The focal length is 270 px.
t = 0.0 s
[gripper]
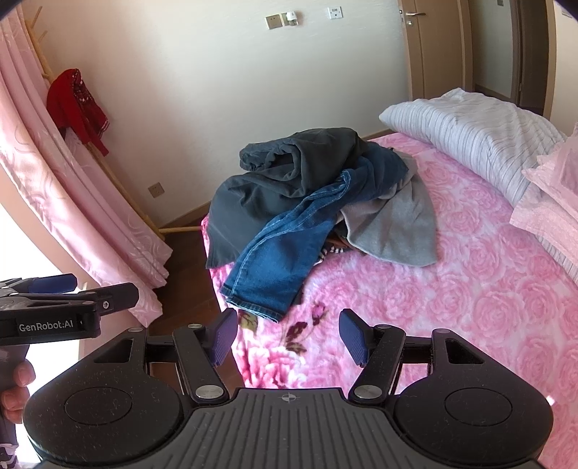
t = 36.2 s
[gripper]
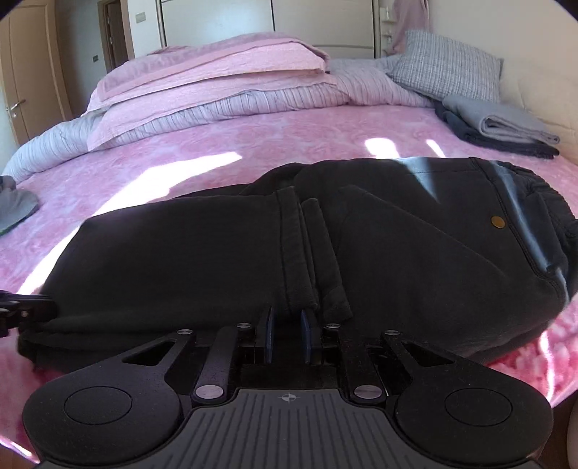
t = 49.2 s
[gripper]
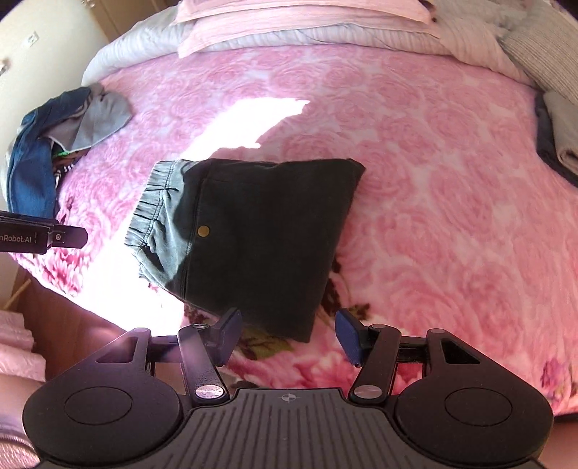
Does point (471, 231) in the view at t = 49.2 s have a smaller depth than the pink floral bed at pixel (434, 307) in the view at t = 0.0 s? yes
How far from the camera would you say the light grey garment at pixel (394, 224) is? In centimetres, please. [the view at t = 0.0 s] about 60 cm
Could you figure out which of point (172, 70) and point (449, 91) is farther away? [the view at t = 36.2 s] point (449, 91)
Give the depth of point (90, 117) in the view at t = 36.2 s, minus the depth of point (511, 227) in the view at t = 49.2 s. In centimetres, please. 21 cm
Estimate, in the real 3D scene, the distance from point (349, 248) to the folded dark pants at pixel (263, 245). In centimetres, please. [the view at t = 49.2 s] about 11 cm
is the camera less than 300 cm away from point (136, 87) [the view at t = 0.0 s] yes
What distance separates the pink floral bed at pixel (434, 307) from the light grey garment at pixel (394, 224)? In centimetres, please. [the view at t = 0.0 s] about 21 cm
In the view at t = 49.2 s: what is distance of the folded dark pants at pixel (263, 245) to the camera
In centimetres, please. about 33 cm
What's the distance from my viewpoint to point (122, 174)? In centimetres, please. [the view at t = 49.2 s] about 49 cm
